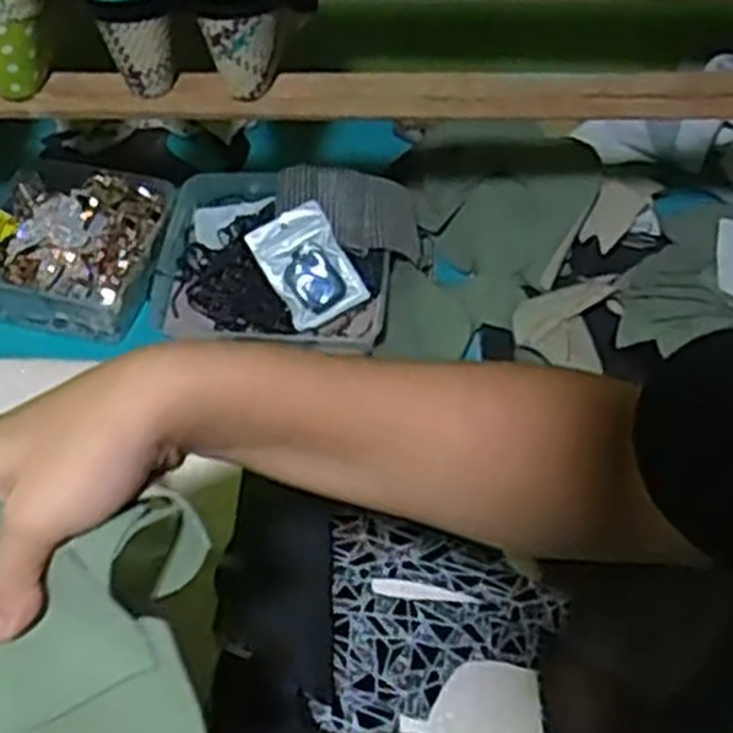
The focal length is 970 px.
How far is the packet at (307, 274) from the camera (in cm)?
82.6
